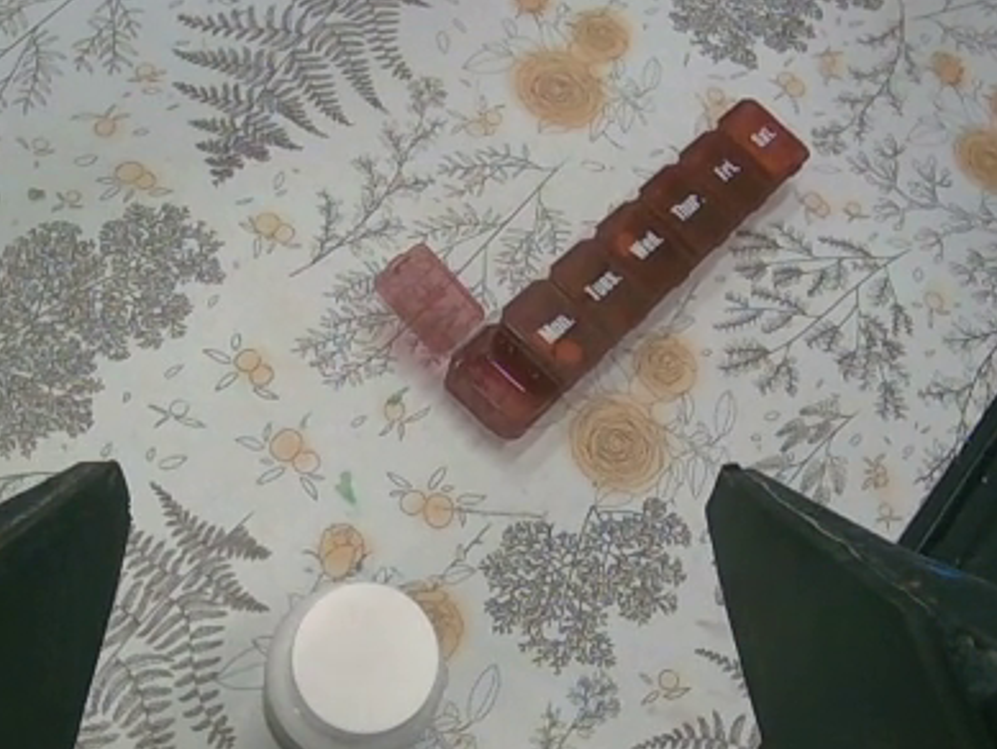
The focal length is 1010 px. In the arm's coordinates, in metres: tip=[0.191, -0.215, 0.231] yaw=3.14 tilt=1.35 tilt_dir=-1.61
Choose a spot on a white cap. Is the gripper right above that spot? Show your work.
White cap: pixel (365, 660)
Where the gripper would land: (333, 654)
Error right in the picture ≈ 0.008 m
Error up in the picture ≈ -0.001 m
Picture right, in the arm's axes = (cos(yaw), sin(yaw)) = (cos(3.14), sin(3.14)) = (-1.000, 0.002)
Picture up, in the arm's axes = (-sin(yaw), cos(yaw)) = (-0.002, -1.000)
Move = error right × picture right + error up × picture up = 0.008 × (-1.000, 0.002) + (-0.001) × (-0.002, -1.000) = (-0.008, 0.001) m
Target = tip + move = (0.191, -0.215) + (-0.008, 0.001) = (0.183, -0.214) m
Distance to move = √((-0.008)² + 0.001²) = 0.008 m
Lined up (within 0.02 m)? 0.008 < 0.02, so yes
